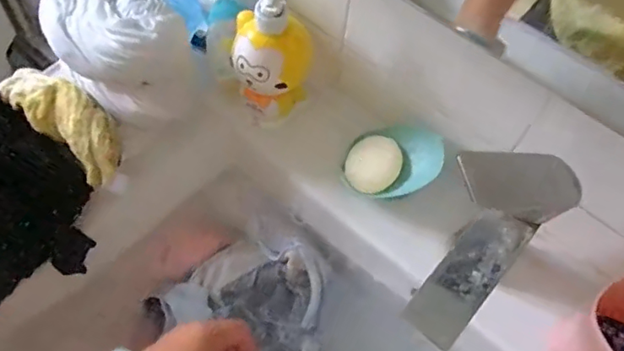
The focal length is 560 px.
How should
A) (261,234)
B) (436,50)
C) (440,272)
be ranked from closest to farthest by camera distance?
1. (440,272)
2. (436,50)
3. (261,234)

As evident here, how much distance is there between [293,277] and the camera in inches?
23.44

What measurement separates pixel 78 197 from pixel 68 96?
0.327 ft

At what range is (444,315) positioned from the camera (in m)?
0.407

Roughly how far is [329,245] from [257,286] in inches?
3.55

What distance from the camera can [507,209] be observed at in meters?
0.442

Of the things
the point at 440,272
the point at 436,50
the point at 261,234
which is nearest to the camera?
the point at 440,272

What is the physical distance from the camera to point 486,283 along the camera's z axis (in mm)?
418

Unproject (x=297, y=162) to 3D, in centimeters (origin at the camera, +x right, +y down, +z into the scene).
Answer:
(-1.6, -1.6, 62.4)

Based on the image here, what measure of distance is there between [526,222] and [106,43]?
0.385 metres

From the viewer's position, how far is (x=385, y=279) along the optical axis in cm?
59.6

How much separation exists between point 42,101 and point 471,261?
1.409ft

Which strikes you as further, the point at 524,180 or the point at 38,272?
the point at 38,272

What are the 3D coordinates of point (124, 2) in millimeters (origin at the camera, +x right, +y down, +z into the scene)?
(-175, -162, 508)

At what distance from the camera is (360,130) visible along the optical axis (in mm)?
585

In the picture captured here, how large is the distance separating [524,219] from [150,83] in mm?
353

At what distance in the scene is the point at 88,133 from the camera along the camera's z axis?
531mm

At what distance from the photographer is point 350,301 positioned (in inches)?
23.20

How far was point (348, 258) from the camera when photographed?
1.999 feet

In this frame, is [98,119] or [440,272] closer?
[440,272]

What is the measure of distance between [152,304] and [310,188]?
20.5 cm

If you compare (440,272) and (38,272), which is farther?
(38,272)

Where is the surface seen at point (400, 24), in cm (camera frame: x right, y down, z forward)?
(8.5, -14.7, 53.0)
